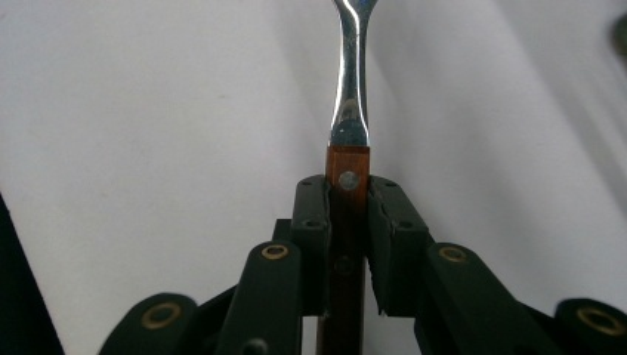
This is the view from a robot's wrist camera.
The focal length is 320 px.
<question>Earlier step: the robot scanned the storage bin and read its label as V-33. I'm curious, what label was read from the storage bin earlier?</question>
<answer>V-33</answer>
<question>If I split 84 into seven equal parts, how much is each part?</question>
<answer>Each part is 12.</answer>
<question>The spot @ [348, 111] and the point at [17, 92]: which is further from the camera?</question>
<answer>point at [17, 92]</answer>
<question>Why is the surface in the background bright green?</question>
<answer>It isn't green; it's whitish.</answer>
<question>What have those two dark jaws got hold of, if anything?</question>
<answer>They are gripping the brown handle of a utensil with a shiny metal neck.</answer>
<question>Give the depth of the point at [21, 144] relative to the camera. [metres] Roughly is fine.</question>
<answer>0.14</answer>
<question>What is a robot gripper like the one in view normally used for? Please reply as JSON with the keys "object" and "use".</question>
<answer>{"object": "robot gripper", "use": "grasping and holding things"}</answer>
